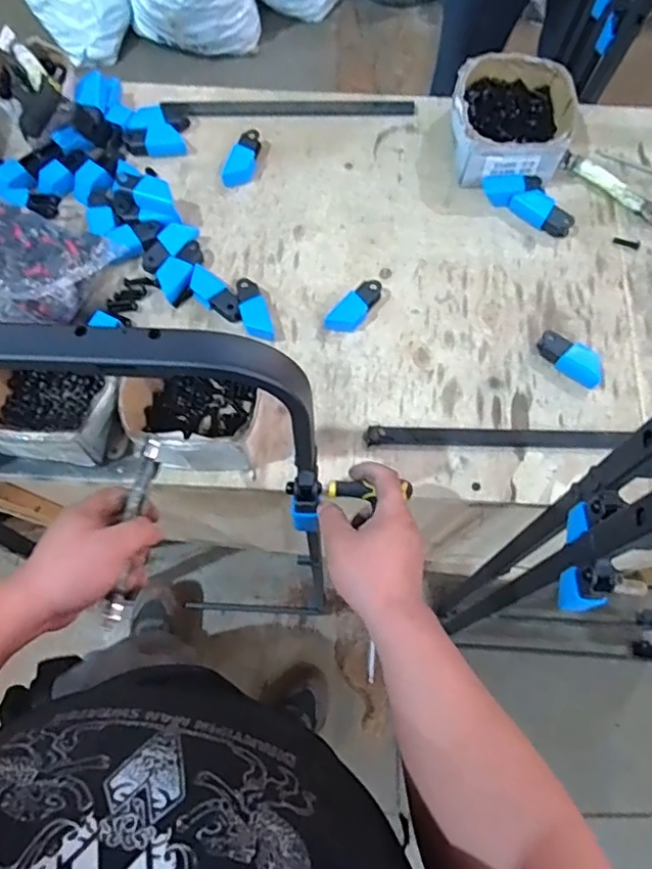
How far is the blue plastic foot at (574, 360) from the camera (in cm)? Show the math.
Edge pixels: (537, 341), (604, 379)
True span ≈ 9.6 cm
Apparent span = √((604 − 537)² + (379 − 341)²) = 77 px
Focal length ≈ 590 px
Depth = focal length × true span / apparent span = 590 × 9.6 / 77 = 73.6 cm
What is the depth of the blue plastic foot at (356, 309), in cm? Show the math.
Edge pixels: (378, 281), (333, 332)
True span ≈ 8.7 cm
Apparent span = √((378 − 333)² + (332 − 281)²) = 68 px
Depth = focal length × true span / apparent span = 590 × 8.7 / 68 = 75.5 cm
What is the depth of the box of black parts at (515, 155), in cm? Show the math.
Edge pixels: (478, 56), (478, 187)
True span ≈ 18.4 cm
Apparent span = 187 − 56 = 131 px
Depth = focal length × true span / apparent span = 590 × 18.4 / 131 = 82.9 cm
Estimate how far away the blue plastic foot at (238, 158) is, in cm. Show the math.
Edge pixels: (251, 129), (233, 188)
True span ≈ 8.7 cm
Apparent span = √((251 − 233)² + (188 − 129)²) = 62 px
Depth = focal length × true span / apparent span = 590 × 8.7 / 62 = 82.8 cm
